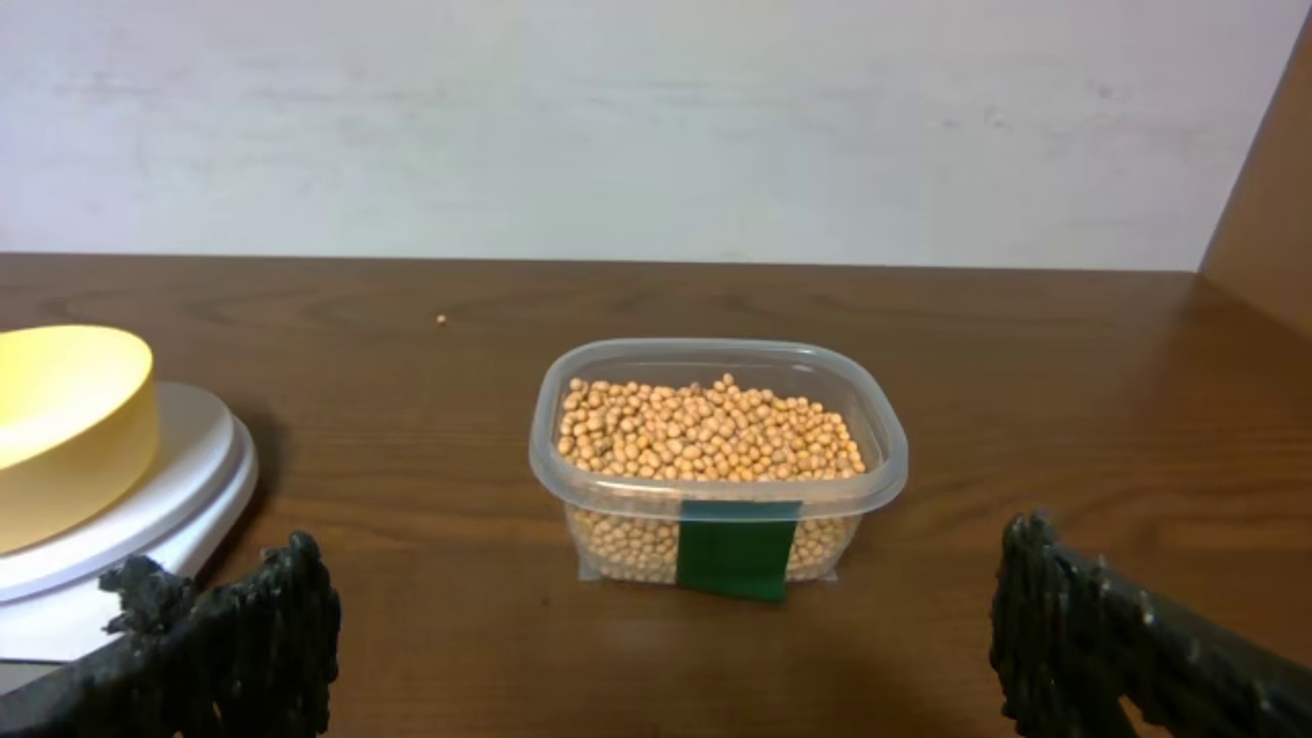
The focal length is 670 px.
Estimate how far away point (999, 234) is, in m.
0.612
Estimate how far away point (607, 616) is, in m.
0.287
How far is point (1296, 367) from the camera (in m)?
0.483
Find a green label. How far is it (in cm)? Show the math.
Pixel: (736, 548)
Edges: (680, 540), (788, 553)
Span in pixels = √((788 − 680)² + (553 − 540)²) = 109 px
Physical span ≈ 4.4 cm
Depth = focal length × physical span ÷ span in pixels = 670 × 4.4 ÷ 109 = 27.0 cm
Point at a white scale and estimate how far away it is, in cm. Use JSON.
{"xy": [177, 493], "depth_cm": 28.7}
